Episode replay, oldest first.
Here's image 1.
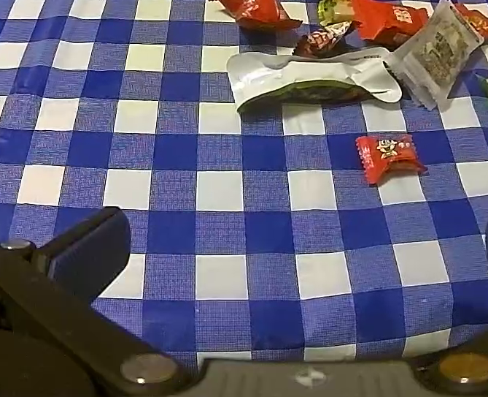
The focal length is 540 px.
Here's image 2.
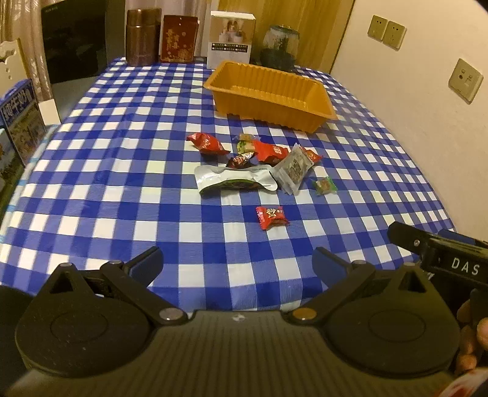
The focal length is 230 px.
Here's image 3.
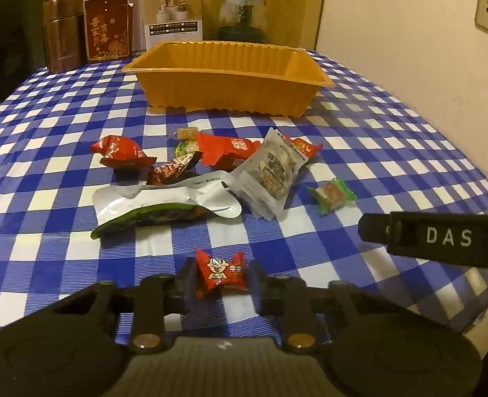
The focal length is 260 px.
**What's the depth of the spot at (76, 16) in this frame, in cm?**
41.6

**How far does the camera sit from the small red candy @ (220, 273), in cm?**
15.0

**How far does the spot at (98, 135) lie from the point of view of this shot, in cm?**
28.1

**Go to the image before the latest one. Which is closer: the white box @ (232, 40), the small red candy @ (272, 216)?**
small red candy

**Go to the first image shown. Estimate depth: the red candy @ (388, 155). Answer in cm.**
32.6

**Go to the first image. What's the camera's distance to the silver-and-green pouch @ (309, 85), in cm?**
34.5

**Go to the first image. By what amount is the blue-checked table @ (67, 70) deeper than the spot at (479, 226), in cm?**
6.4

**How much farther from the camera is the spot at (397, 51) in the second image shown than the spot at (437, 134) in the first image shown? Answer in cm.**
12.2

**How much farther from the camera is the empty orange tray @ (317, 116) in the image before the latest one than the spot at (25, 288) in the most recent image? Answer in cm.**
28.7

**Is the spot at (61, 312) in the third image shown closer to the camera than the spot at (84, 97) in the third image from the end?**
yes

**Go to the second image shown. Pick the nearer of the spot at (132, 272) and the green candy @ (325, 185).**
spot at (132, 272)

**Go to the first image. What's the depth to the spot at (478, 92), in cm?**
37.0

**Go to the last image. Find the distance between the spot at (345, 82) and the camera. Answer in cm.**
53.2

